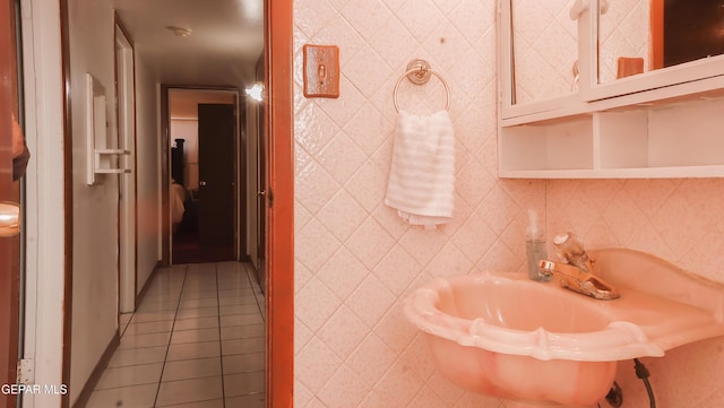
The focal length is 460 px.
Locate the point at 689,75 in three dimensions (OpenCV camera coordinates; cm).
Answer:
(69, -27, 97)

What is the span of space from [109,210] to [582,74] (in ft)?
9.15

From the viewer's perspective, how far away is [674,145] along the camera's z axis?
116 centimetres

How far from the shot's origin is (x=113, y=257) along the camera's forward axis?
118 inches

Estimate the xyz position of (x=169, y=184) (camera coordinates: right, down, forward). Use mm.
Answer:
(-2445, -244, 5855)

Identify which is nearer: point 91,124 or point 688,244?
point 688,244

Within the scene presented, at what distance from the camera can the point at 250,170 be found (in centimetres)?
568

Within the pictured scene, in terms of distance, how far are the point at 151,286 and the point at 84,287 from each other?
246 cm

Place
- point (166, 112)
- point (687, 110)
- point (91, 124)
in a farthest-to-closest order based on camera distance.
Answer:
1. point (166, 112)
2. point (91, 124)
3. point (687, 110)

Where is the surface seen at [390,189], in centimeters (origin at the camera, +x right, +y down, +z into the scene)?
(9, -5, 148)

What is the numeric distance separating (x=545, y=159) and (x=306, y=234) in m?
0.87

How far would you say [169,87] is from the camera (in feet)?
19.0

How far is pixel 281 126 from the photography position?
1.42 metres

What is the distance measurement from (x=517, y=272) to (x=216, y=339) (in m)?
2.23

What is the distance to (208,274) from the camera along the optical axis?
5172 mm

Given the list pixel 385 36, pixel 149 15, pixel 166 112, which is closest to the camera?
pixel 385 36

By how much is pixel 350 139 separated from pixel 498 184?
564 millimetres

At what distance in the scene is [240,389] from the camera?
7.84 ft

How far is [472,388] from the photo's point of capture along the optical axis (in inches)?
40.9

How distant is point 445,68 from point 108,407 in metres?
2.15

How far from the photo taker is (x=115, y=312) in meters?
2.95

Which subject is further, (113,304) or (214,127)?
(214,127)

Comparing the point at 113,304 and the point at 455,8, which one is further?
the point at 113,304
